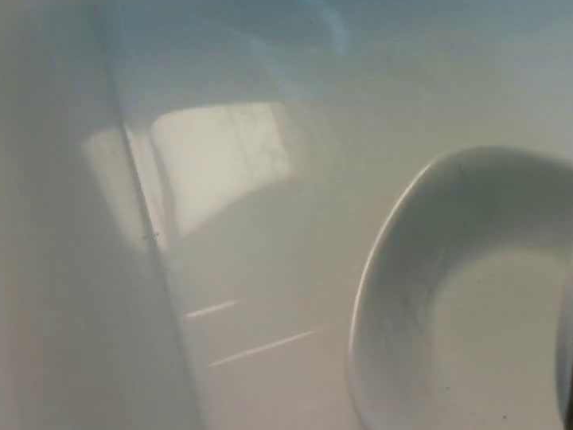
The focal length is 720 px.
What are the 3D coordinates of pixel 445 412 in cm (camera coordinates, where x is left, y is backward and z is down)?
(-5.4, -24.2, 6.7)

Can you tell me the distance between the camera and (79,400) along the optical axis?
0.855ft

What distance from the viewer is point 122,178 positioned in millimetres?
294

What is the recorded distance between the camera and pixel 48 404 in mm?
262

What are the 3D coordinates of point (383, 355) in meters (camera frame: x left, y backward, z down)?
(-0.034, -0.251, 0.049)

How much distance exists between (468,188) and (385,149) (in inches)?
1.49

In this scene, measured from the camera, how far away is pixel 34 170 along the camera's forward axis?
300 millimetres

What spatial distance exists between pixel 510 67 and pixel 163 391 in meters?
0.193

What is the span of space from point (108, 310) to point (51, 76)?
108 mm

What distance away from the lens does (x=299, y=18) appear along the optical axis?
31.7 centimetres

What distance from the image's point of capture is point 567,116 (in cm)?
29.3

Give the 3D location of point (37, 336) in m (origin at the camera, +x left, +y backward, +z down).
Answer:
(0.088, -0.272, 0.043)

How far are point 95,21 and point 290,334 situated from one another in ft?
0.546

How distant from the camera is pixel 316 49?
31.0 centimetres

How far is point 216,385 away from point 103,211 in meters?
0.083

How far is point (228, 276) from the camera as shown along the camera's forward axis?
0.878 ft

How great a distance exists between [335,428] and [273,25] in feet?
0.564

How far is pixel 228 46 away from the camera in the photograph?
31.2 cm
